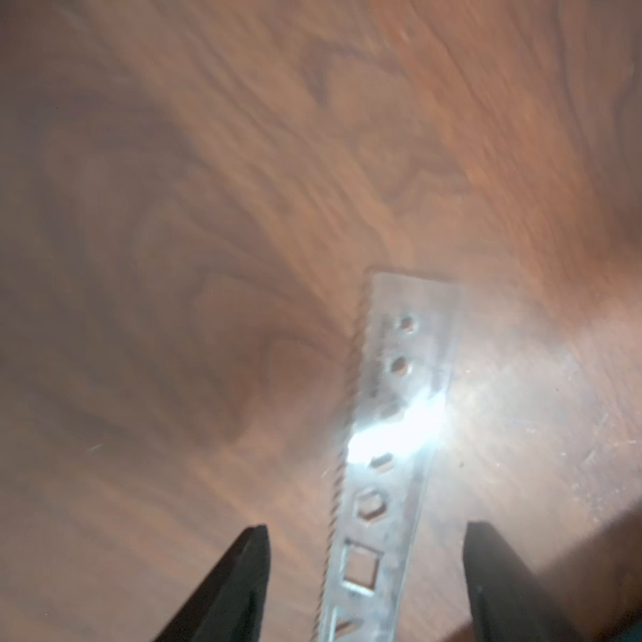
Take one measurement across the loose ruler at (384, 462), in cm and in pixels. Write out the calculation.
Physical span ≈ 3.5 cm
Edge pixels: (341, 456), (430, 470)
Span in the image = sqrt((430 - 341)^2 + (470 - 456)^2) = 90 px
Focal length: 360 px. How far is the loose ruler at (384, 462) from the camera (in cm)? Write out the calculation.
Distance from the camera = focal length * physical span / span in the image = 360 * 3.5 / 90 = 14.0 cm
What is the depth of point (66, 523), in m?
0.124
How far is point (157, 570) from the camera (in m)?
0.133
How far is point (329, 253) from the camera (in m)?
0.115
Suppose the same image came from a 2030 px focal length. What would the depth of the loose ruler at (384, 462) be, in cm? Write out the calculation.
Distance from the camera = focal length * physical span / span in the image = 2030 * 3.5 / 90 = 78.9 cm
